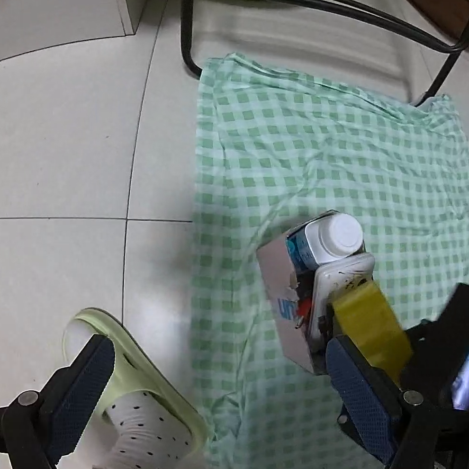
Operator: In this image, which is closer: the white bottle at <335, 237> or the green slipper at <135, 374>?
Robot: white bottle
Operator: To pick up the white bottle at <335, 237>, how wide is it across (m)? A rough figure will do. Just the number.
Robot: 0.04
